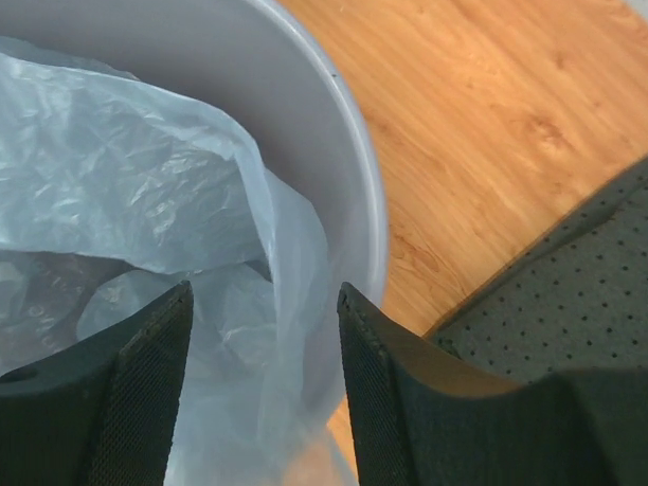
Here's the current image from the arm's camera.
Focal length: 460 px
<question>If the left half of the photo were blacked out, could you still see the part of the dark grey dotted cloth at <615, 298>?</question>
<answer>yes</answer>
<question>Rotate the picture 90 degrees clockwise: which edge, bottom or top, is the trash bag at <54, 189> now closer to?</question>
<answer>top</answer>
